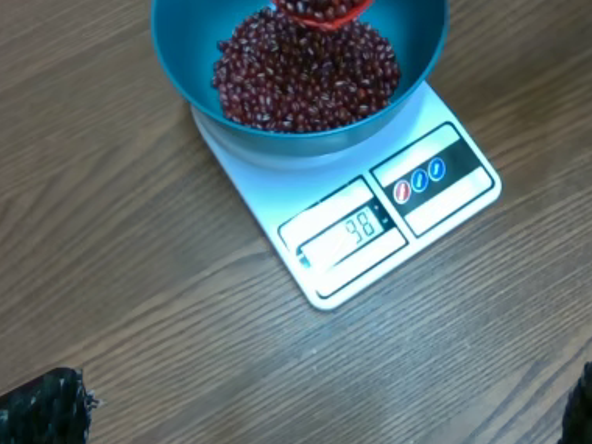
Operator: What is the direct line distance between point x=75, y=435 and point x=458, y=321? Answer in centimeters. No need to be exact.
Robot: ~27 centimeters
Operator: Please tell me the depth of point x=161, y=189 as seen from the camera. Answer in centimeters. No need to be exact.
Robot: It's about 37 centimeters away.
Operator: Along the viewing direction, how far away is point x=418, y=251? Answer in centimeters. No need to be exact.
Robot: The depth is 32 centimeters.
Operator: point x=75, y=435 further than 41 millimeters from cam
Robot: Yes.
